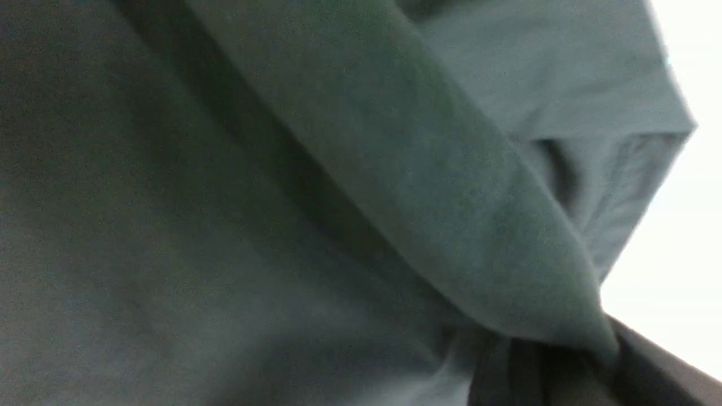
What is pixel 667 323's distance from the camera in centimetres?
23.3

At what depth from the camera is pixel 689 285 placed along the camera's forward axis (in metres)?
0.232

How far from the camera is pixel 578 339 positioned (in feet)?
0.306

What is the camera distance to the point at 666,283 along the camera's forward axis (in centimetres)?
22.6

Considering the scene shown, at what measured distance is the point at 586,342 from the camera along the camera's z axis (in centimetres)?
9.6
